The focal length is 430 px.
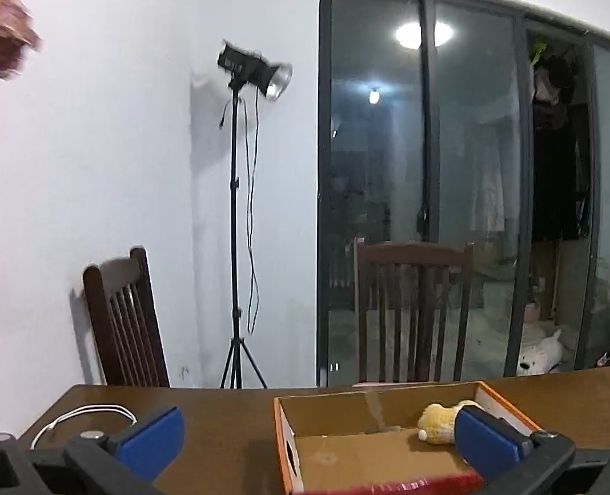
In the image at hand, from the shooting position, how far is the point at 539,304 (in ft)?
9.707

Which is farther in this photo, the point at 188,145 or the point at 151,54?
the point at 188,145

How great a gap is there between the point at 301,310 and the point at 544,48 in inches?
98.74

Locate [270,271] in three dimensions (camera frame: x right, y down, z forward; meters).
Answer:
(-0.167, 0.115, 2.059)

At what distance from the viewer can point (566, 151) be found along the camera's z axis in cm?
277.1

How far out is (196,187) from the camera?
199.3 cm

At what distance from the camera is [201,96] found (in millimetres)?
1941

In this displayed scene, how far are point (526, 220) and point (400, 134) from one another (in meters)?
0.851

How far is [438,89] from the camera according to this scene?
2.110m

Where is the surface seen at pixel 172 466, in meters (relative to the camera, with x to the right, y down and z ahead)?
(-0.182, 0.288, 0.499)

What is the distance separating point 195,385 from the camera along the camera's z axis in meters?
1.890

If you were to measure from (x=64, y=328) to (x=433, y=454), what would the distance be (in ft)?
2.379

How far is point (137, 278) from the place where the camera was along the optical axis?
112.1 centimetres

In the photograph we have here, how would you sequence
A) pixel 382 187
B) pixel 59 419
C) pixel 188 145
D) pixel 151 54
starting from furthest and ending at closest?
pixel 382 187
pixel 188 145
pixel 151 54
pixel 59 419

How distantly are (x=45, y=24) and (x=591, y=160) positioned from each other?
269.2 cm

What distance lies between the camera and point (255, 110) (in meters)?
1.968

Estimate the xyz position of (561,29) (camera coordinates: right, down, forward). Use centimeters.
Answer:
(157.7, -144.3, 208.5)

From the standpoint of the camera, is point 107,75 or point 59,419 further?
point 107,75

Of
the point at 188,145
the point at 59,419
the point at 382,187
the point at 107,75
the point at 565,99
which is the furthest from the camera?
the point at 565,99

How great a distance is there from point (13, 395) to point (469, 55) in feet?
8.061

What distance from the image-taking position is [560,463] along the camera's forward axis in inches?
2.79

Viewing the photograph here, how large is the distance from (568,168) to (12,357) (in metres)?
3.429

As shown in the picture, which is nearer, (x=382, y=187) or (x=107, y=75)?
(x=107, y=75)
